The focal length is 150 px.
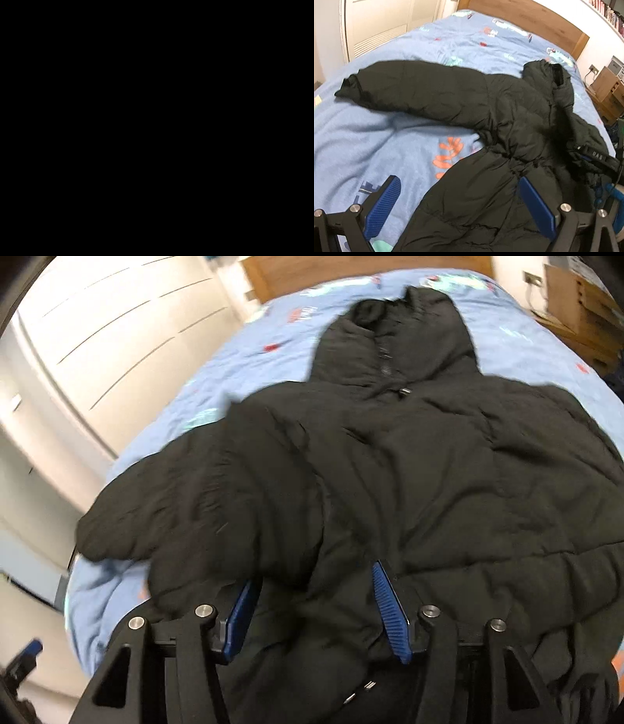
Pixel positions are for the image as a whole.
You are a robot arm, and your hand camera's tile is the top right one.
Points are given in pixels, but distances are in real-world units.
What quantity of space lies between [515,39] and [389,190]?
127.8 centimetres

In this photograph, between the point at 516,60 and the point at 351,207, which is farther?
the point at 516,60

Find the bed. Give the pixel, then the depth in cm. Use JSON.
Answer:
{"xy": [363, 144], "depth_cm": 24.0}

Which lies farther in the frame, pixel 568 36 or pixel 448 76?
pixel 568 36

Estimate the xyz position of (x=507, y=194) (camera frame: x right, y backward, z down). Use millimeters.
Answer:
(68, -234, 116)

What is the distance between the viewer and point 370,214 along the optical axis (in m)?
0.057

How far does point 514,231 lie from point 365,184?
26.2 centimetres

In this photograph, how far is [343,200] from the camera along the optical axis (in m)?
0.170

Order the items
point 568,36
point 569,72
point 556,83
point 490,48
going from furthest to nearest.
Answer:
point 568,36 → point 569,72 → point 490,48 → point 556,83

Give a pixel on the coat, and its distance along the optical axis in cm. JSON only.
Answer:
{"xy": [486, 189], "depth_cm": 22.8}

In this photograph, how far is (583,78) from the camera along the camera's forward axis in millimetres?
1547

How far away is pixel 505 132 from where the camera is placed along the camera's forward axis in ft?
0.967

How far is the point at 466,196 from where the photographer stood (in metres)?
0.212

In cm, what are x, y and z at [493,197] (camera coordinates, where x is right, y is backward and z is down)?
(4.2, -23.0, 11.9)

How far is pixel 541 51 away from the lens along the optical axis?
43.42 inches

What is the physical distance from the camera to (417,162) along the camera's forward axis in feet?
0.894

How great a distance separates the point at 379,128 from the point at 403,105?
73mm

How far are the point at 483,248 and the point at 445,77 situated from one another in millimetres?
367

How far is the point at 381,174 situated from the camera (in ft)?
0.769
